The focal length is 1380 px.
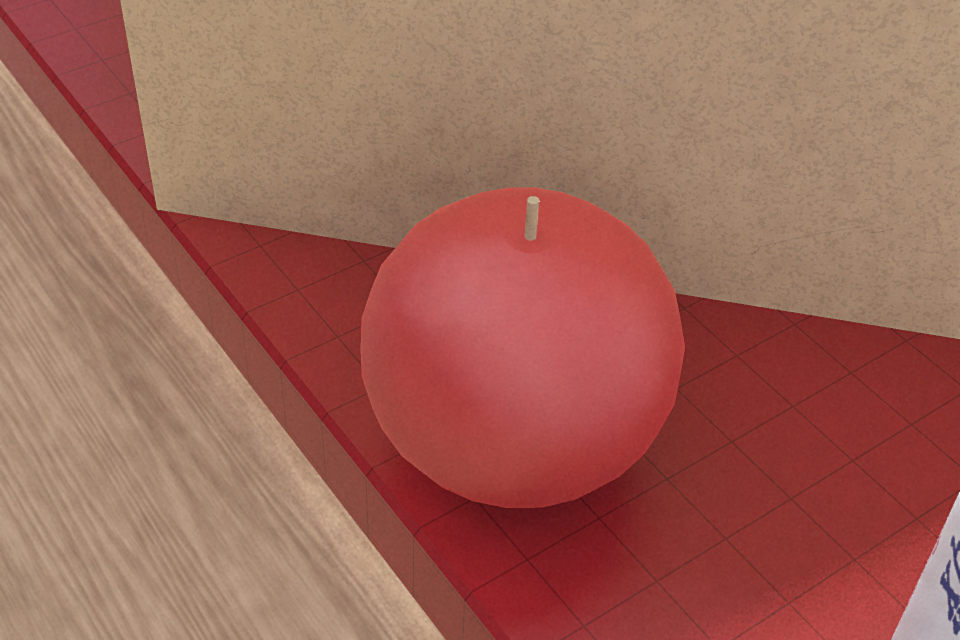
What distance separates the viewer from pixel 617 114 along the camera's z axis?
13.54 inches

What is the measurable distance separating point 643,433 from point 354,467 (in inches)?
3.10

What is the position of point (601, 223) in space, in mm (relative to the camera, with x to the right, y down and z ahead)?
(27, -21, 304)

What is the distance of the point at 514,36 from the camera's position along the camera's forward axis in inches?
13.14

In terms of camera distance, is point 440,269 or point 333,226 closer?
point 440,269

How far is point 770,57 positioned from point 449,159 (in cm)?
8.9

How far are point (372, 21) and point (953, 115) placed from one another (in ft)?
0.462

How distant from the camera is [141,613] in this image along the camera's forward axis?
3.750ft

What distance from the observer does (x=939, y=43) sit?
31.3cm

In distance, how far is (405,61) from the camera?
345mm

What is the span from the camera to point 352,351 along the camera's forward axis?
0.363m

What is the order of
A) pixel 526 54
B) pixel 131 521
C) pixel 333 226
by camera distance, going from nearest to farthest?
pixel 526 54 → pixel 333 226 → pixel 131 521

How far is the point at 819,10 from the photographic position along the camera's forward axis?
313 mm

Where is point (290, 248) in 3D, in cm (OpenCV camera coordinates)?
(-5.4, -2.0, 39.0)

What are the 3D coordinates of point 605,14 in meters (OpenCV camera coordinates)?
(0.030, -0.072, 0.324)

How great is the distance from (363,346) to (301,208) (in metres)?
0.091

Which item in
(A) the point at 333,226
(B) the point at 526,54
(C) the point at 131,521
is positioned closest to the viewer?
(B) the point at 526,54

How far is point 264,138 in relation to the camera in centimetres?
37.2

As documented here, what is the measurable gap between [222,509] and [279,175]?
2.891 ft

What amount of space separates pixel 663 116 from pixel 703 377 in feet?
0.228

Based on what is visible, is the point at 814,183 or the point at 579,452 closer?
the point at 579,452

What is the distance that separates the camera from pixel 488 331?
0.930 ft

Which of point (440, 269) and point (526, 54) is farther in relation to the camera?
point (526, 54)
